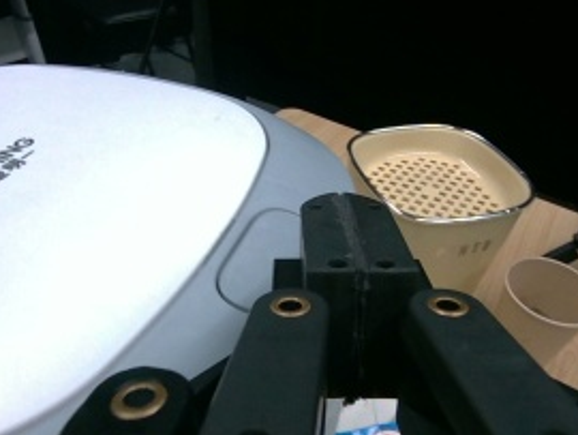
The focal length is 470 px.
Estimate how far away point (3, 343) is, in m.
0.103
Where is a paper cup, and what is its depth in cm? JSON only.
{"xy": [549, 305], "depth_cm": 39.9}
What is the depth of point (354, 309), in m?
0.086
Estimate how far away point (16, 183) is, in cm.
14.4
